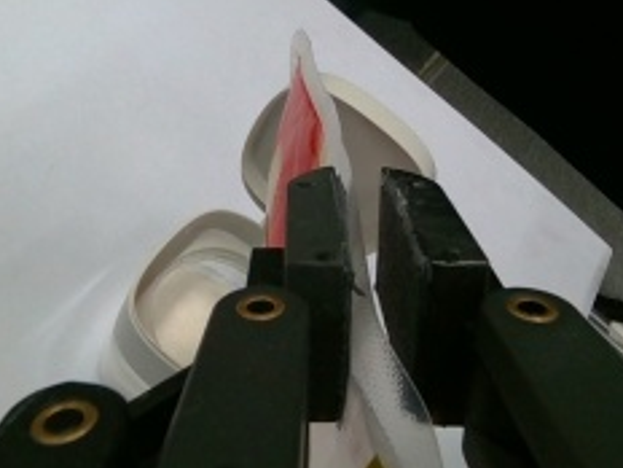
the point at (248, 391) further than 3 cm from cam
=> yes
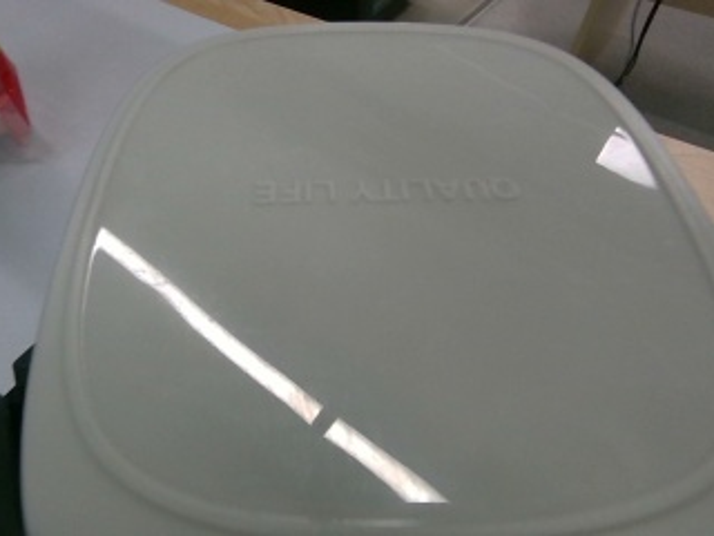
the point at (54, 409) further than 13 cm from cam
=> no
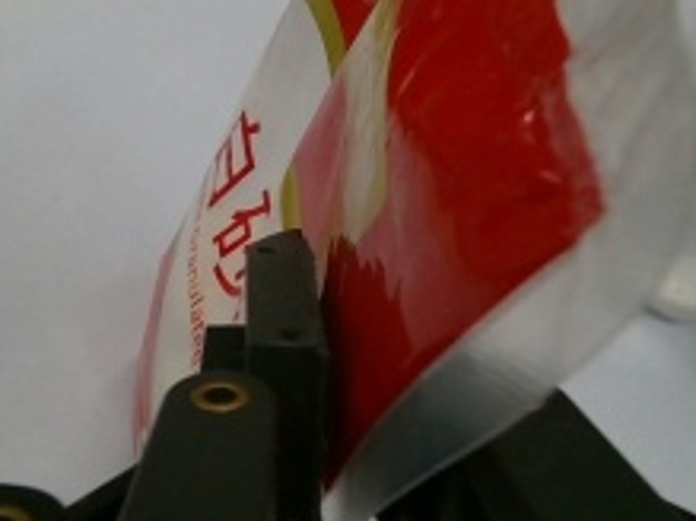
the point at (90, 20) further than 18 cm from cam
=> yes
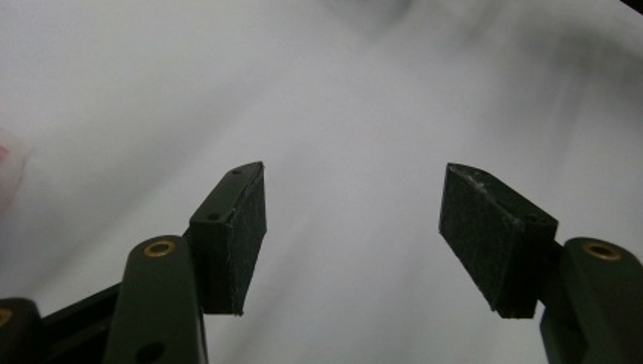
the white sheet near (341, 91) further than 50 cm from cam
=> no
